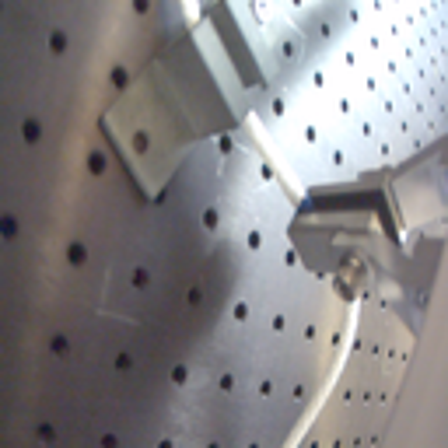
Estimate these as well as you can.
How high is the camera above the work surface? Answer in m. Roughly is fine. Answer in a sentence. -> The camera is at 0.12 meters.
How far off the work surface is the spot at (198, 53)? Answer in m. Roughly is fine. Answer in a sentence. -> It's 0.03 meters up.
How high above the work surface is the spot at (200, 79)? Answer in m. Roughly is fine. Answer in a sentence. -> Its height is 0.02 meters.
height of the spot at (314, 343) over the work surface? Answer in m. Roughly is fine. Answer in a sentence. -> Its height is 0.00 meters.
